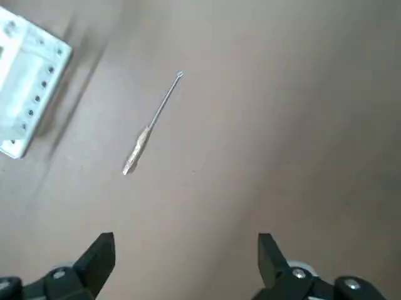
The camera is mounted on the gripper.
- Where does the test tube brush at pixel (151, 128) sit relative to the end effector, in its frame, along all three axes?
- 7.7 centimetres left, 6.3 centimetres up, 26.2 centimetres forward
